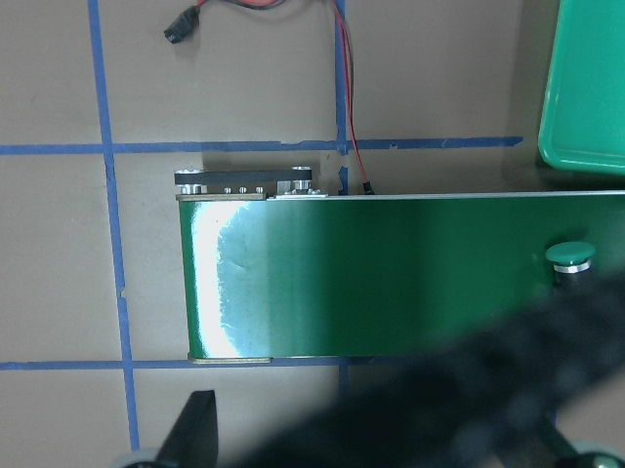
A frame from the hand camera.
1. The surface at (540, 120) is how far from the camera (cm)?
44.4
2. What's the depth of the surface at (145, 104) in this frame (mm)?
455
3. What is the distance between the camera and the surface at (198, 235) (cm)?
40.8
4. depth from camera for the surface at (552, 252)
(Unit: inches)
16.2
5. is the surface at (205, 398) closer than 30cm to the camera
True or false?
True.
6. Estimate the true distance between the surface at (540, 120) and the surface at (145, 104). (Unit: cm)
39.1
